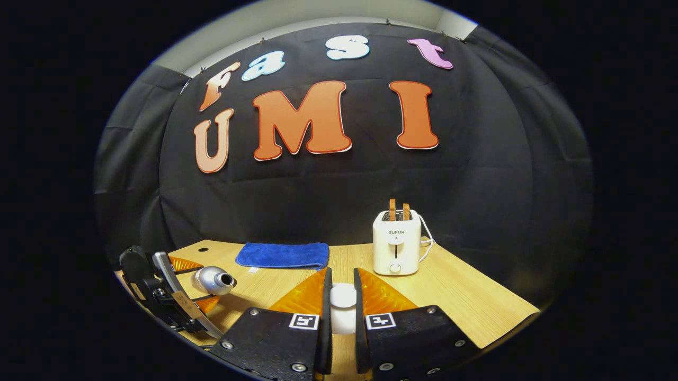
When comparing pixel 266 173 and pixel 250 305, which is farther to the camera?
pixel 266 173

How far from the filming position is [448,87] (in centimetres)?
43.0

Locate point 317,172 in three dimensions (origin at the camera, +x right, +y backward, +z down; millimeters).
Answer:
(-79, -573, -90)

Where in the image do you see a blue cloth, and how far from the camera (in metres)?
[282,255], 0.535 metres

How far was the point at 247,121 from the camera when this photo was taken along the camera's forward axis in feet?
1.808

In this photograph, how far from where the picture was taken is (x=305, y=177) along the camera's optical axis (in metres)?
0.579

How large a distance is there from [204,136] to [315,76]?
0.598 m

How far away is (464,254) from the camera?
1.698 ft

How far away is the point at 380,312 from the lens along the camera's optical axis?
7.3cm

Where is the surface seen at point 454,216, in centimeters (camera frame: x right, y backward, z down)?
(45.0, -54.6, 9.3)

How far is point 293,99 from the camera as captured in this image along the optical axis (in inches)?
20.52

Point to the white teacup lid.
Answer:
[343, 296]

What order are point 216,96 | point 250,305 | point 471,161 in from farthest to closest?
point 216,96 → point 471,161 → point 250,305

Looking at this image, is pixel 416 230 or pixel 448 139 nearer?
pixel 416 230

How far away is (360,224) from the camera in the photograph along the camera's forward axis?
60.8 cm

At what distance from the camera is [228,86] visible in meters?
0.525

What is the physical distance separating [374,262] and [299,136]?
51.6 centimetres

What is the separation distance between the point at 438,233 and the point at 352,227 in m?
0.356

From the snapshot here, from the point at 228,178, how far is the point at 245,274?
1.461ft
